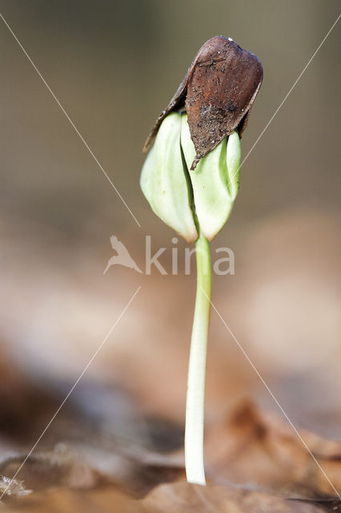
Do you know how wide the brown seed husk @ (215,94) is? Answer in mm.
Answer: 9 mm
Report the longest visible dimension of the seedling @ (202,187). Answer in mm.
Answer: 55 mm
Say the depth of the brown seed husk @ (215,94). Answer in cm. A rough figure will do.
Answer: 10 cm
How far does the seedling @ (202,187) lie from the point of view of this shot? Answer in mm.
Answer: 101 mm
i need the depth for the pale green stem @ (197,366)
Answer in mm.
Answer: 103 mm
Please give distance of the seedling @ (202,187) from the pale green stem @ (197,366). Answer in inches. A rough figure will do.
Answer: 1 in
